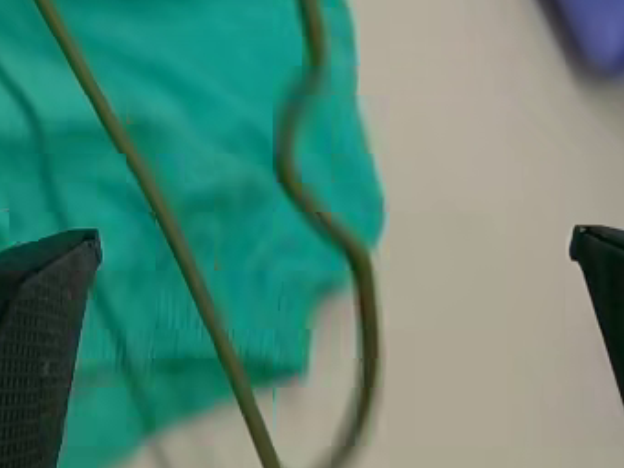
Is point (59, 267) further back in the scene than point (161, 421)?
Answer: No.
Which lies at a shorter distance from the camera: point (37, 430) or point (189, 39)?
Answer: Point (37, 430).
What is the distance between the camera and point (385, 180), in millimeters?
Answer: 355 millimeters.
